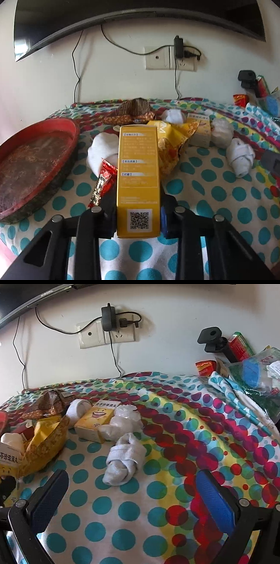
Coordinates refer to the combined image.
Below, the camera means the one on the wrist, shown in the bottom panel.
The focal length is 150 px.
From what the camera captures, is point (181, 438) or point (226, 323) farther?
point (226, 323)

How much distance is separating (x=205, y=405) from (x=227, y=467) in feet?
0.526

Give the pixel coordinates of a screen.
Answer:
[34,289]

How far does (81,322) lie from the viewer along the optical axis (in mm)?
352

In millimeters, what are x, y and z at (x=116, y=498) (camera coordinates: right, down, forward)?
(-27, 88, 162)

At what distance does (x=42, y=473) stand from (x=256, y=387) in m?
0.471

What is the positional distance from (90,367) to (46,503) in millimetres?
456

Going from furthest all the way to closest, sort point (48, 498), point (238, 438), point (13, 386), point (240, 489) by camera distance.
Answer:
point (13, 386) → point (238, 438) → point (240, 489) → point (48, 498)

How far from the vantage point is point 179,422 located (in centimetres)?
26.8

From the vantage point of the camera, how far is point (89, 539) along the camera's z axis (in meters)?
0.121

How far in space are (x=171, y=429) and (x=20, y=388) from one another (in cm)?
61.8

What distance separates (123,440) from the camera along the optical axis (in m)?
0.199

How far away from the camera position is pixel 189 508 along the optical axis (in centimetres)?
14.5

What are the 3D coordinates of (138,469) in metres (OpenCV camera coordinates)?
(-0.002, 0.060, 0.193)

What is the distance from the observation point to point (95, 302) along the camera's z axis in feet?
1.037

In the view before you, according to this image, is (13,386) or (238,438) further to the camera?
(13,386)

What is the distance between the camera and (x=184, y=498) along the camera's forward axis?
0.509 feet

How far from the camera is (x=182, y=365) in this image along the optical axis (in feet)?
1.438

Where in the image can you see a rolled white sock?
(124, 464)

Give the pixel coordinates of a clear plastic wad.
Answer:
(123, 419)

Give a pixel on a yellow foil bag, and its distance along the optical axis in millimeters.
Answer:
[47, 446], 178 millimeters

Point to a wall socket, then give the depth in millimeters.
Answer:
[125, 335], 379 millimeters
